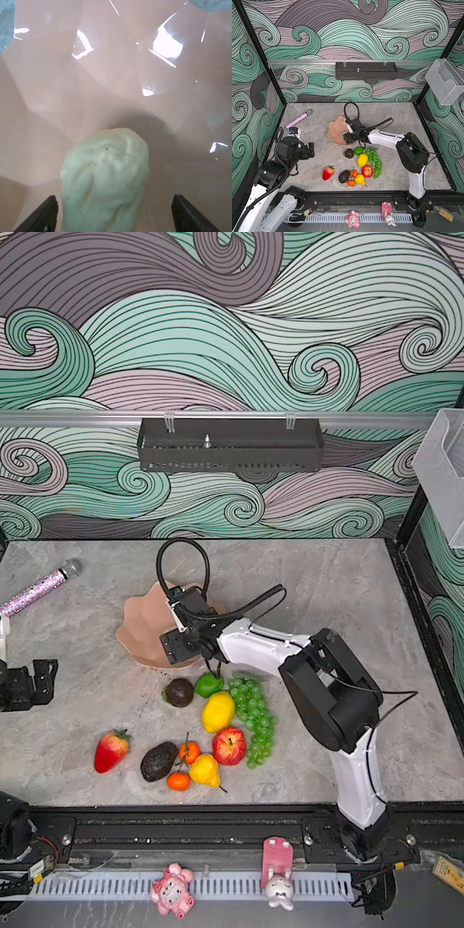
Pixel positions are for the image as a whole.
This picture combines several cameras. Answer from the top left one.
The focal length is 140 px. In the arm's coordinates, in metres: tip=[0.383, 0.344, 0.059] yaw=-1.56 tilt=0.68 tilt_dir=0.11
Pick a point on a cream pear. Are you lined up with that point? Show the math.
Cream pear: pixel (103, 172)
Where the gripper would land if lowered straight down: (113, 202)
Gap right in the picture ~ -0.004 m
Gap up in the picture ~ 0.021 m
Picture right, in the arm's axes = (cos(yaw), sin(yaw)) = (cos(-1.56), sin(-1.56)) = (0.011, -1.000)
Picture up, in the arm's axes = (-sin(yaw), cos(yaw)) = (1.000, 0.011)
Move = gap right * picture right + gap up * picture up = -0.004 * (0.011, -1.000) + 0.021 * (1.000, 0.011) = (0.021, 0.004) m
Goal = tip + move = (0.383, 0.344) + (0.021, 0.004) = (0.404, 0.348) m
Distance to move = sqrt(0.021**2 + 0.004**2) = 0.021 m
Lined up (within 0.02 m)? 0.021 >= 0.02, so no
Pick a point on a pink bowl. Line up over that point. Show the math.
Pink bowl: pixel (60, 75)
Where the gripper would land if lowered straight down: (113, 202)
Gap right in the picture ~ -0.056 m
Gap up in the picture ~ 0.105 m
Picture right, in the arm's axes = (cos(yaw), sin(yaw)) = (cos(-1.56), sin(-1.56)) = (0.011, -1.000)
Picture up, in the arm's axes = (-sin(yaw), cos(yaw)) = (1.000, 0.011)
Move = gap right * picture right + gap up * picture up = -0.056 * (0.011, -1.000) + 0.105 * (1.000, 0.011) = (0.104, 0.057) m
Goal = tip + move = (0.383, 0.344) + (0.104, 0.057) = (0.487, 0.401) m
Distance to move = sqrt(0.104**2 + 0.057**2) = 0.119 m
Lined up before moving (within 0.02 m)? 0.119 >= 0.02, so no
